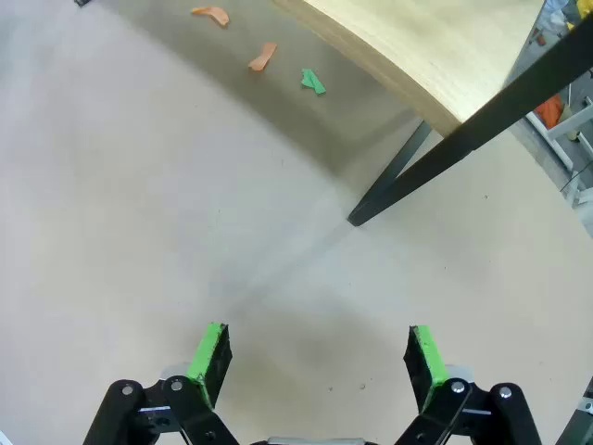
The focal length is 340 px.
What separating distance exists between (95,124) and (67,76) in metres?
0.08

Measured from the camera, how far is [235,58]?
282 millimetres

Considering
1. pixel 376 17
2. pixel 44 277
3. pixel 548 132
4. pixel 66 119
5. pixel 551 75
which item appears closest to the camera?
pixel 551 75

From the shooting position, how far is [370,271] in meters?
0.27

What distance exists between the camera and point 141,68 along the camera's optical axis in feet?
0.88

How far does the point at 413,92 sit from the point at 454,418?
11.3cm

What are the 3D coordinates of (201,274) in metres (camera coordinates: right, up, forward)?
(-0.072, -0.034, 0.249)

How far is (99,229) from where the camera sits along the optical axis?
0.24 metres

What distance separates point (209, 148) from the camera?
26.5 centimetres

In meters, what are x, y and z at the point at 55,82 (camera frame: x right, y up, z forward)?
(-0.247, 0.152, 0.257)

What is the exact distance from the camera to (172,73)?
0.893ft

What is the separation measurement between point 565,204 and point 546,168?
1.44 m

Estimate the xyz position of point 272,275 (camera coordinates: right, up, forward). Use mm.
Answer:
(-17, -35, 255)

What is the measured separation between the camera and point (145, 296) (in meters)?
0.24

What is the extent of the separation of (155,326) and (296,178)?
163 millimetres

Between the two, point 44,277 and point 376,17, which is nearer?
point 376,17

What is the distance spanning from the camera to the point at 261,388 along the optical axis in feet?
0.79

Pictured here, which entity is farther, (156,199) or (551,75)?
(156,199)

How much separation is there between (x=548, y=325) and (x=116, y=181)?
0.45 metres

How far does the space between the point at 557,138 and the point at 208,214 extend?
1.90 metres

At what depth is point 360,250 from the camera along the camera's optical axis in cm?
26.6

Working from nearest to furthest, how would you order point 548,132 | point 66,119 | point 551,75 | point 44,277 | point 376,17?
point 551,75 → point 376,17 → point 44,277 → point 66,119 → point 548,132

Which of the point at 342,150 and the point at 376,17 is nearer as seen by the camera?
the point at 376,17
